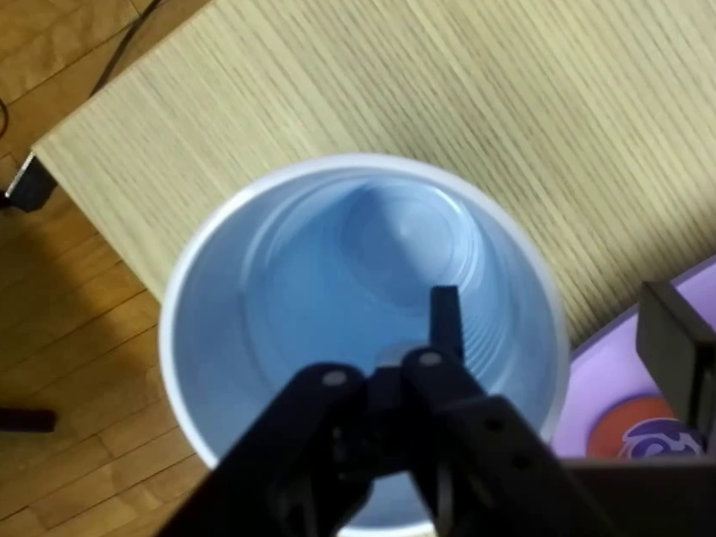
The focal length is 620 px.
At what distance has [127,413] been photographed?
46.07 inches

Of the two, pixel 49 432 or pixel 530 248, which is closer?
pixel 530 248

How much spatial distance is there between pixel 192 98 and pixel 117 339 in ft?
3.153

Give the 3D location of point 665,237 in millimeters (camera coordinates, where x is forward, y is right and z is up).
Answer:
(237, 123, 12)

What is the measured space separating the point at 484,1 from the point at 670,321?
146 mm

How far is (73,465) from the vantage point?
1.219 metres

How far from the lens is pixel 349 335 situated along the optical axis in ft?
0.733

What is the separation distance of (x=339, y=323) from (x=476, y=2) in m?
0.128

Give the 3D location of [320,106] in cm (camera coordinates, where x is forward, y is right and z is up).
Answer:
(24.5, -1.4, 6.3)

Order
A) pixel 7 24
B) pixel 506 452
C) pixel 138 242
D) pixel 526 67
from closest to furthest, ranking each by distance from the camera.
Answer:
pixel 506 452 < pixel 526 67 < pixel 138 242 < pixel 7 24

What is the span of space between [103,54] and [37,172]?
0.213m

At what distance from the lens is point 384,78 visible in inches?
9.37

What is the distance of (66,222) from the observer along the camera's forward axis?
3.557 feet

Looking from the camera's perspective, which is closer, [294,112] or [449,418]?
[449,418]

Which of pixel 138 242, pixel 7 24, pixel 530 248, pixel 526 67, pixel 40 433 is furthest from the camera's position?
pixel 40 433

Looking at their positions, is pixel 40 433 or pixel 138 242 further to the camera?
pixel 40 433

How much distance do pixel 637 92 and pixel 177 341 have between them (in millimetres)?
184

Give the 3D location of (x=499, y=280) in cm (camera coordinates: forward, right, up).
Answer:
(20.3, 4.7, -0.4)

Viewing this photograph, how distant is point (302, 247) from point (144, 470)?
3.671 feet

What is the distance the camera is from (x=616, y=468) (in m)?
0.090

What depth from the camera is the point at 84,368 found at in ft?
3.796

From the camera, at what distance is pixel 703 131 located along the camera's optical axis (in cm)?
22.4

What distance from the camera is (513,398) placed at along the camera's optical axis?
160 millimetres
